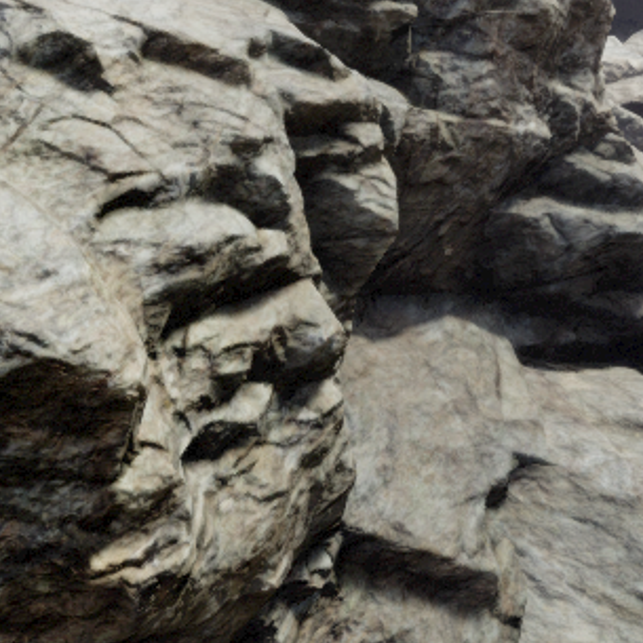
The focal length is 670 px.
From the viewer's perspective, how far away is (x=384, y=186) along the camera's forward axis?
5868 millimetres

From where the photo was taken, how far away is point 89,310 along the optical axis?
2.82 metres

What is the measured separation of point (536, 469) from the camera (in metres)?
6.98

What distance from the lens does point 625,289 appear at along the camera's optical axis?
966 centimetres

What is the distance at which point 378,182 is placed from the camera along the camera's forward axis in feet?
19.1

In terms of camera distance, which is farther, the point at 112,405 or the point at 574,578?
the point at 574,578

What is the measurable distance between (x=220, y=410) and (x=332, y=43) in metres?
4.22

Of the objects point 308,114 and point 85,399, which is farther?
point 308,114

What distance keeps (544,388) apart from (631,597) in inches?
88.5

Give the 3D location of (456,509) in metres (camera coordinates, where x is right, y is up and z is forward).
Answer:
(1.06, -1.54, 6.14)

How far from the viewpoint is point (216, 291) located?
13.2 ft

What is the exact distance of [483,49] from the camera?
7.57 m

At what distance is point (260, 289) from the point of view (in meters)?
4.54

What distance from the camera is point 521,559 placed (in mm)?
6475

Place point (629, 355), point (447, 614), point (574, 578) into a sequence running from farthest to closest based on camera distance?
point (629, 355), point (574, 578), point (447, 614)

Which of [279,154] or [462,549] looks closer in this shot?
[279,154]

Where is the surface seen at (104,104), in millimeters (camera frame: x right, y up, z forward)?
(-1316, 1320, 3826)

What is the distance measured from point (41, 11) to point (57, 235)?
1707mm

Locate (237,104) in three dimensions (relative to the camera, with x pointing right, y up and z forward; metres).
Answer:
(-0.57, 1.46, 4.38)

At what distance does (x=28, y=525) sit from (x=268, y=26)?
4.07 metres

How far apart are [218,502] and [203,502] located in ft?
0.52

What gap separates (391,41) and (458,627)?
17.9 ft

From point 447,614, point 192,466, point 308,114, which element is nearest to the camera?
point 192,466
